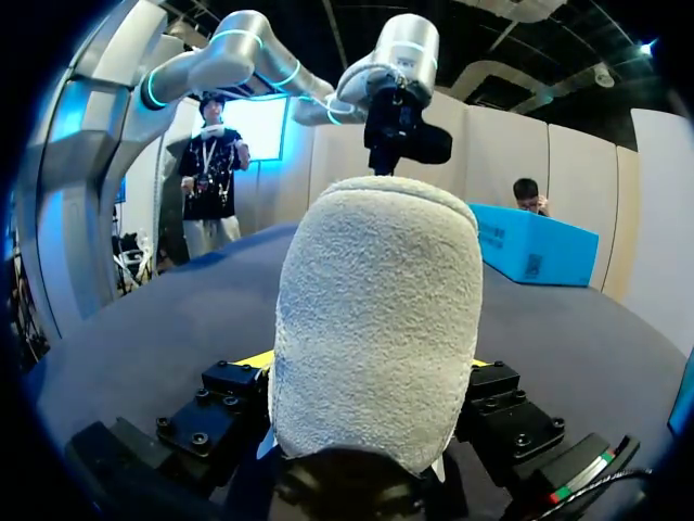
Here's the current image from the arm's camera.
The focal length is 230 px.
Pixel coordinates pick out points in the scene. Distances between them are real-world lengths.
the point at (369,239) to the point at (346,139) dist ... 74in.
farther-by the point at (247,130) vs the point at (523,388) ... 57in.
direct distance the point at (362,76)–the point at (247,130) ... 76in.
